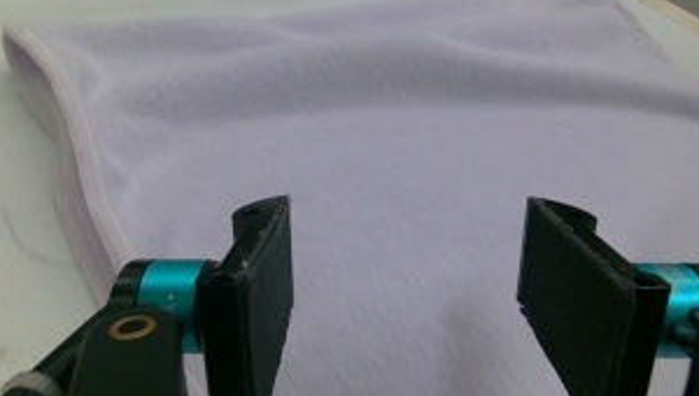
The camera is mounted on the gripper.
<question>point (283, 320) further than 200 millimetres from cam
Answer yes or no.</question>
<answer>No</answer>
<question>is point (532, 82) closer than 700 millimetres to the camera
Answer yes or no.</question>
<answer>Yes</answer>
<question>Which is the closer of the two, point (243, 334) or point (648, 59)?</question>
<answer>Point (243, 334)</answer>
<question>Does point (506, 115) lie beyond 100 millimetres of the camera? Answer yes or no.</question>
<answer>Yes</answer>
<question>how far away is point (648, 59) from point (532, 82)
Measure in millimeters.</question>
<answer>Approx. 122 millimetres</answer>
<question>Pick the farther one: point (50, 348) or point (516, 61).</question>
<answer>Point (516, 61)</answer>
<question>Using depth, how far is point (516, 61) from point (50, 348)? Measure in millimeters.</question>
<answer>Approx. 260 millimetres</answer>
